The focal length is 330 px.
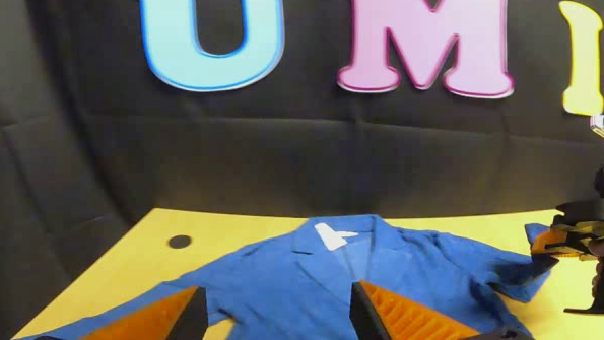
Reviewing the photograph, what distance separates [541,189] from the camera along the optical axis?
640mm

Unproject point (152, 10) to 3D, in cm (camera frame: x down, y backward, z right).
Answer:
(-37.4, -54.3, -30.3)

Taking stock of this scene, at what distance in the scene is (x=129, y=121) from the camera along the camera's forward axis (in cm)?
67.2

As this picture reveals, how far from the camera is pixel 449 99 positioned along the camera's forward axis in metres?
0.580

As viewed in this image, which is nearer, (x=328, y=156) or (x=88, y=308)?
(x=88, y=308)

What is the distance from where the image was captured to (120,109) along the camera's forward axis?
0.658m

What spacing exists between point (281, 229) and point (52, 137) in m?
0.670

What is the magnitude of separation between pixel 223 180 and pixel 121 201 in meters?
0.342

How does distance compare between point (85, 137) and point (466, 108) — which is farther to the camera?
point (85, 137)

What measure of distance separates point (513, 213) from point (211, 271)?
2.305 ft

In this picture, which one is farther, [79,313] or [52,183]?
[52,183]

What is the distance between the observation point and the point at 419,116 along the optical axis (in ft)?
1.991

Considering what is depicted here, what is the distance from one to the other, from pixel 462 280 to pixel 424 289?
0.235ft

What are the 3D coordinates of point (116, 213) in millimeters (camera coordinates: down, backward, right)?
(157, -860, -558)

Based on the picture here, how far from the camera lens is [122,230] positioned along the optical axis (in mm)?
885

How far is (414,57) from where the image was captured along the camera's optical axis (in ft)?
1.825

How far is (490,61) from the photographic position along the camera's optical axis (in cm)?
52.8
